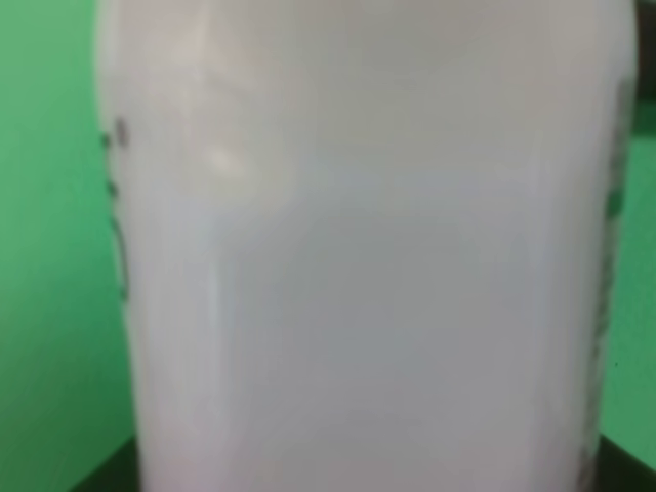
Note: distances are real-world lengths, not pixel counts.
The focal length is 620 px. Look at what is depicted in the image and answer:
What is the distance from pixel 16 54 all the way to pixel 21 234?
10.4cm

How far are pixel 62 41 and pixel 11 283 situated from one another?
0.135 metres

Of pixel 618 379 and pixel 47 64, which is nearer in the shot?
pixel 618 379

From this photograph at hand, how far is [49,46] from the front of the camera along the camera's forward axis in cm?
34.2

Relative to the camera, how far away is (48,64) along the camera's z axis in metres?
0.338

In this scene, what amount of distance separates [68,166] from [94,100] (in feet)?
0.127

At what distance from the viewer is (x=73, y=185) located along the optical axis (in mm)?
317

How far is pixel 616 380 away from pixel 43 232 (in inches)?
10.97

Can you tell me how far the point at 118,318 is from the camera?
0.973ft

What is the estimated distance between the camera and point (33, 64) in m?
0.338

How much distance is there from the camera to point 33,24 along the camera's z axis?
346 mm

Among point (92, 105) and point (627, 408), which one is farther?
point (92, 105)

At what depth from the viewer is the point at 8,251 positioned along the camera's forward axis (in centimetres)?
30.6

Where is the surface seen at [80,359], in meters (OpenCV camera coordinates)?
(-0.115, 0.051, 0.290)

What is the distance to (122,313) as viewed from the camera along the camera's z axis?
0.293 metres

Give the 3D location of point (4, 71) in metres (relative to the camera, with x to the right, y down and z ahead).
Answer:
(-0.174, -0.094, 0.338)

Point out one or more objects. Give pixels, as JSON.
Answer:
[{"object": "bottle", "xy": [359, 256]}]
